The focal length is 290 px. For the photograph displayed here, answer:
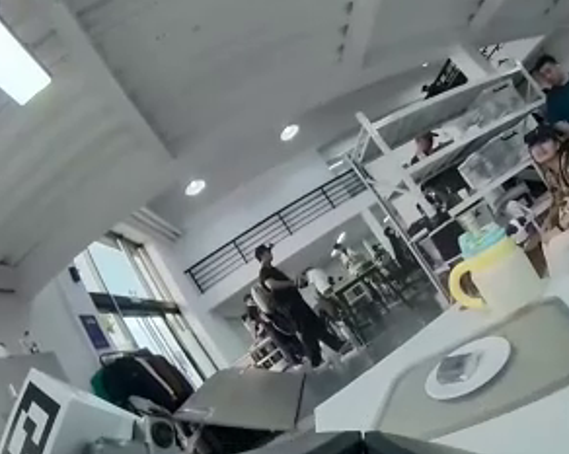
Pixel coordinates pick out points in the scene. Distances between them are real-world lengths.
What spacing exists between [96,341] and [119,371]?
0.76 m

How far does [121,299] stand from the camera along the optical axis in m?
4.93

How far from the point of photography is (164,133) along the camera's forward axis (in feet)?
8.48

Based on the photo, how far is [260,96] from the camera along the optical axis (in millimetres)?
2808

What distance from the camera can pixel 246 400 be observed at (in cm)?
253.9

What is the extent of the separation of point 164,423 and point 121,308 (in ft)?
17.76

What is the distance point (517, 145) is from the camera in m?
1.95

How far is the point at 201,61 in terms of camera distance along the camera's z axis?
7.183 feet

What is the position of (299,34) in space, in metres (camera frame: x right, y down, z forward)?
(0.047, -1.616, 2.382)

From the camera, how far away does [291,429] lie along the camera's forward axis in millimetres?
1998

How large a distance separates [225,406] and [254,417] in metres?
0.34

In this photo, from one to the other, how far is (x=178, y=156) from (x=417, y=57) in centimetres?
266.0

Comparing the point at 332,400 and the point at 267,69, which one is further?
the point at 267,69

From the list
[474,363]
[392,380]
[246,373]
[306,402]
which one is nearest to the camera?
[474,363]

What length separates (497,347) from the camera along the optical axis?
0.36 metres

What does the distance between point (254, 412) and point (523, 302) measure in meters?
2.49

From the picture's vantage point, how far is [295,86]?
2.86 metres

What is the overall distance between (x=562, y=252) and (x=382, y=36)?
8.959ft

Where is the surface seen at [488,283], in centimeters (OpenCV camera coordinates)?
(37.4, 9.5, 45.4)

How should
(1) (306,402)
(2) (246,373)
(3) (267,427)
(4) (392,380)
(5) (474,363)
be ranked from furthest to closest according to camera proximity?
(2) (246,373)
(1) (306,402)
(3) (267,427)
(4) (392,380)
(5) (474,363)

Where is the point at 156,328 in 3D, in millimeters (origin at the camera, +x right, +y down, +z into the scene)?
(-2527, 1834, 5543)

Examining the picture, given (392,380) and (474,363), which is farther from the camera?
(392,380)

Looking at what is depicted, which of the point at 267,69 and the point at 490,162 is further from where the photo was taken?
the point at 267,69
